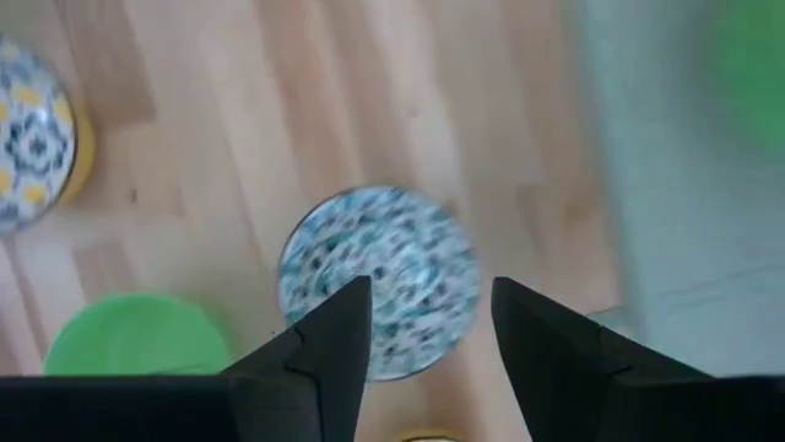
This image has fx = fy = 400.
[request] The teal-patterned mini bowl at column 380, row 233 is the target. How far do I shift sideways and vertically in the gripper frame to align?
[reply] 20 mm to the left and 41 mm down
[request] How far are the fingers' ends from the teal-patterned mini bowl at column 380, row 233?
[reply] roughly 154 mm
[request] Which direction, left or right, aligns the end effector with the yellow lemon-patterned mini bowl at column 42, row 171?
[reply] left
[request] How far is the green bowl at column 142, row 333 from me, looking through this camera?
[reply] roughly 291 mm
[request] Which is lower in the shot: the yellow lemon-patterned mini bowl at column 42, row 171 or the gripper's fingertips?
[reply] the gripper's fingertips
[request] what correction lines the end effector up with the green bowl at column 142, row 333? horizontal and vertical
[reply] 196 mm to the left and 121 mm down
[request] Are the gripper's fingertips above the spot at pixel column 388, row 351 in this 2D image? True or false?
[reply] true
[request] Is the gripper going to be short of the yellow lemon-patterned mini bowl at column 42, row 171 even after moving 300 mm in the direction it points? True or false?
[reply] false
